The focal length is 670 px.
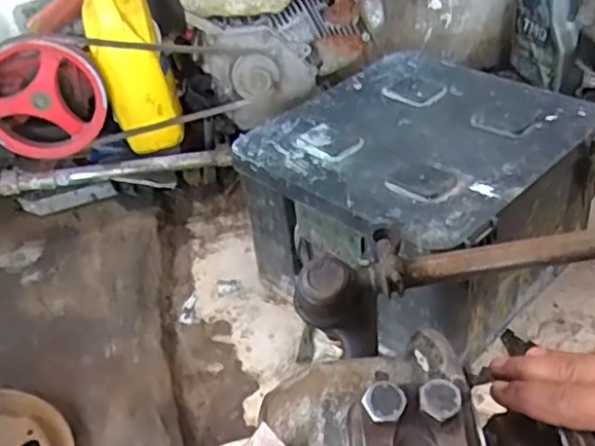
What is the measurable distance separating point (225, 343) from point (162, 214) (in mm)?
304

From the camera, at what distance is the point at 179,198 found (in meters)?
1.17

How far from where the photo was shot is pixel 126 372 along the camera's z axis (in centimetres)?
84.9

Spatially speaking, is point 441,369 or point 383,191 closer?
point 441,369

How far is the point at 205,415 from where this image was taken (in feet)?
2.69

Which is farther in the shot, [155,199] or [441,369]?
[155,199]

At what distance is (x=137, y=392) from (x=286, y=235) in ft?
0.88

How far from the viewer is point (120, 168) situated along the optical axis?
1064 mm

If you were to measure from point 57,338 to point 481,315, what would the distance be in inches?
21.83

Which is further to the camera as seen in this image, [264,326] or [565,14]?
[565,14]

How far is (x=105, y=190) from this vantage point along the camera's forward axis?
3.749 feet

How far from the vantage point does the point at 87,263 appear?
1.02m

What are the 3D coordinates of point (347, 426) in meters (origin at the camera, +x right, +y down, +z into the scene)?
(0.023, 0.095, 0.316)

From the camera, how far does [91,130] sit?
40.28 inches

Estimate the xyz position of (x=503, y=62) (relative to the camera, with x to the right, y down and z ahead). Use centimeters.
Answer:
(45.7, -35.5, 146.2)

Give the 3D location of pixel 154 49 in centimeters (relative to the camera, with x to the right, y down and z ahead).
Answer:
(-21.5, -26.2, 101.5)

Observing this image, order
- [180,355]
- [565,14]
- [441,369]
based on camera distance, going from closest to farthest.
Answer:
[441,369], [180,355], [565,14]

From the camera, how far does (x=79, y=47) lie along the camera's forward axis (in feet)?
3.24

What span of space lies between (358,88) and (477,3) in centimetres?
52.9

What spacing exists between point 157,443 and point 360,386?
0.48m

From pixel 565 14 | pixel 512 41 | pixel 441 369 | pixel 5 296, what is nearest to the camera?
pixel 441 369

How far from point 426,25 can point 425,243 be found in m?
0.79

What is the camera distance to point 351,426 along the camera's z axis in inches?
12.29
